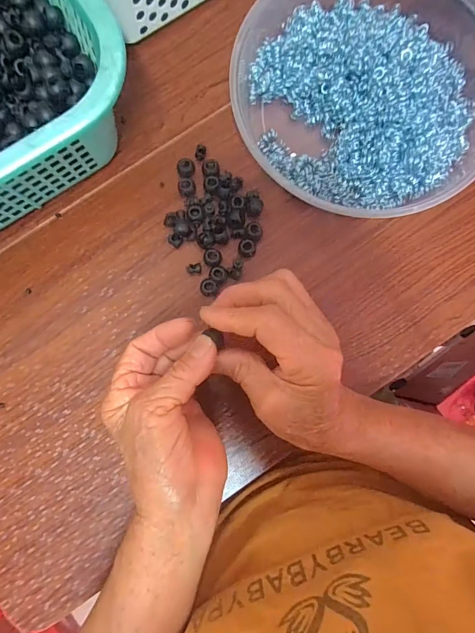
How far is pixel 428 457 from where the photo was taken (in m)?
0.254

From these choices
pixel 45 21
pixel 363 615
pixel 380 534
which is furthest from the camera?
pixel 45 21

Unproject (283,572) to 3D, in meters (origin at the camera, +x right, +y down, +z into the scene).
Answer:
(0.031, 0.173, 0.240)

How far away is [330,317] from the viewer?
0.314m

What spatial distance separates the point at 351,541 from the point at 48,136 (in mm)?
329

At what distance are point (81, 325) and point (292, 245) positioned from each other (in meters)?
0.200

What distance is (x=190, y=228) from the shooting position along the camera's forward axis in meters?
0.315

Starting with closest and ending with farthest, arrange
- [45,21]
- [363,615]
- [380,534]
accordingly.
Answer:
[363,615], [380,534], [45,21]

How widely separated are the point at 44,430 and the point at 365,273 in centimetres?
30.9

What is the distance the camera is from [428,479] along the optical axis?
0.263 meters

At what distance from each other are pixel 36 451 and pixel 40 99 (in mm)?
277

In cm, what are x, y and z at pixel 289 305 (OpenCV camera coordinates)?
(3.0, -0.6, 21.4)

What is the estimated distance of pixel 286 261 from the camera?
0.323 metres

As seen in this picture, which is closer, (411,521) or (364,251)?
(411,521)

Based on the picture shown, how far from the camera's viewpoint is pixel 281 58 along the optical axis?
1.048 feet

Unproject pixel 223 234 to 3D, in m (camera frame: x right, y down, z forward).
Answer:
(-0.013, -0.070, 0.308)

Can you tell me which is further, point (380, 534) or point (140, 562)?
point (380, 534)

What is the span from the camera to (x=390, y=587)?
20.0 cm

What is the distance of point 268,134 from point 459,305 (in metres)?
0.227

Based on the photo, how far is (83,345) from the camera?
0.312 m

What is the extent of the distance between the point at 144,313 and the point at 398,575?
0.842ft

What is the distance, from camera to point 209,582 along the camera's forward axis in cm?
26.3
